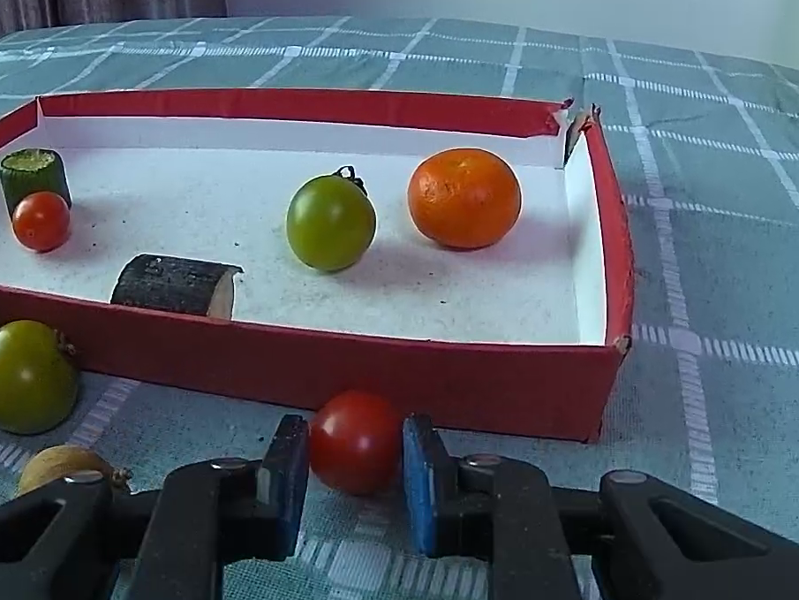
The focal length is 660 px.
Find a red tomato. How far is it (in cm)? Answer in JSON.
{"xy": [356, 440], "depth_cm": 13.5}
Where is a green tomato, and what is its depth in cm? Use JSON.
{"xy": [24, 375], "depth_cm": 17.3}
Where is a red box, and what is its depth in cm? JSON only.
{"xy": [449, 383], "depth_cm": 17.3}
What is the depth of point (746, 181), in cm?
32.3
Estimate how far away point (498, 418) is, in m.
0.178
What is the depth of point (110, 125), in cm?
36.6
